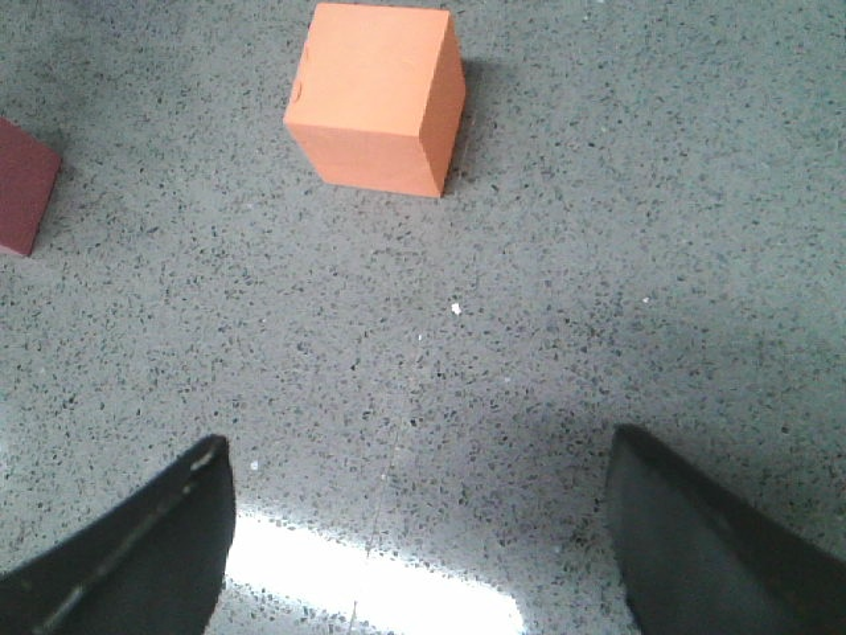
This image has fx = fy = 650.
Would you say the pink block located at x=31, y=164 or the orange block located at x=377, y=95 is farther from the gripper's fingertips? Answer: pink block
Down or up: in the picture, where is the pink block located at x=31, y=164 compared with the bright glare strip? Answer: up
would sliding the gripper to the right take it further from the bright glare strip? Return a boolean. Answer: true
